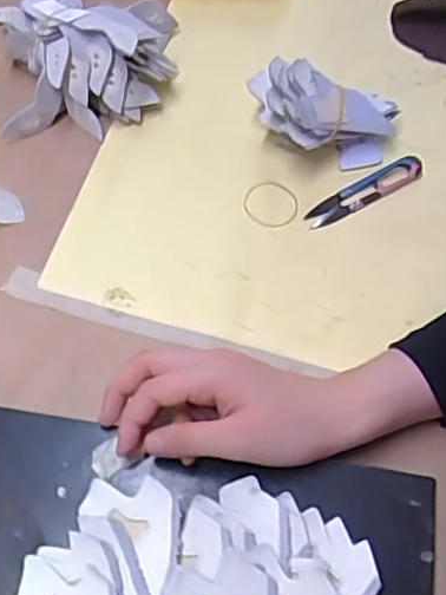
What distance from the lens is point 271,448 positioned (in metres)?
0.395

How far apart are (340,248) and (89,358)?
0.649 feet

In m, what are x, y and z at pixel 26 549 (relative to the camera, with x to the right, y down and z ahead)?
(-0.112, 0.143, 0.406)

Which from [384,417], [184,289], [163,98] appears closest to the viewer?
[384,417]

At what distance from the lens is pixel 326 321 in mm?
489

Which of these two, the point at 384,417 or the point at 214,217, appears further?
the point at 214,217

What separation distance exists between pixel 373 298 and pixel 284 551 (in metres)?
0.187

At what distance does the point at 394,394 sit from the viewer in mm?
415

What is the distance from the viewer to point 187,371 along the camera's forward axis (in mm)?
414

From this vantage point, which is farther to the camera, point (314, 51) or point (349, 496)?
point (314, 51)

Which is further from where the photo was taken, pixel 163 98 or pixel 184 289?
pixel 163 98

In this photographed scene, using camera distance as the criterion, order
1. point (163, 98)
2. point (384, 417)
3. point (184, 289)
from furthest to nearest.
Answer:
1. point (163, 98)
2. point (184, 289)
3. point (384, 417)

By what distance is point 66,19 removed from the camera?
0.540 m

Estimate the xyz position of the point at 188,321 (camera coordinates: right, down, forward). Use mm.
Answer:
(-25, 17, 491)

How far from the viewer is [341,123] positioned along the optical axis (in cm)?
51.9

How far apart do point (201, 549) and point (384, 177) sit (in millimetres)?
301

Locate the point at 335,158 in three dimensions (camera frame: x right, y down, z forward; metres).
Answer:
(0.089, -0.109, 0.543)

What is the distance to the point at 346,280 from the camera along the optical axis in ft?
1.652

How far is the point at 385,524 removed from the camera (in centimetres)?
40.6

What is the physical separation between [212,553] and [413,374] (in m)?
0.154

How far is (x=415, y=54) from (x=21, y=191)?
34.9cm

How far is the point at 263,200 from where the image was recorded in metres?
0.527

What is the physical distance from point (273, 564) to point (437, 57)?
43.0 cm
